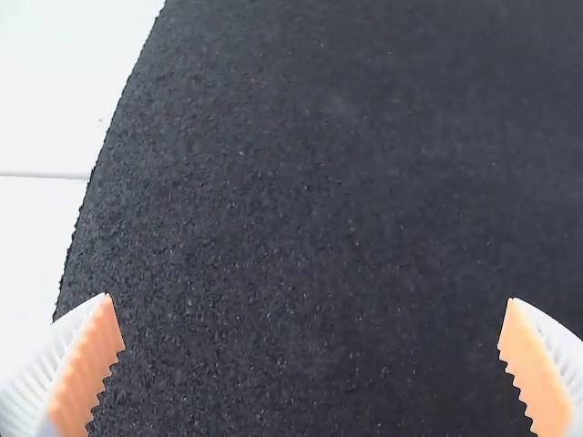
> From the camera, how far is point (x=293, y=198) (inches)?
9.3 in from the camera.
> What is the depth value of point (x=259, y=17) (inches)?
About 12.0 in.
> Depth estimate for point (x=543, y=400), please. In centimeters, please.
I'd say 9.4 cm.
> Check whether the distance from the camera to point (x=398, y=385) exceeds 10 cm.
Yep.
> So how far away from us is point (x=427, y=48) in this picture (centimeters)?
Maybe 30.2 cm.
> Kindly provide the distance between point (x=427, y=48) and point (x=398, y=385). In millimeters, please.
I get 214 mm.
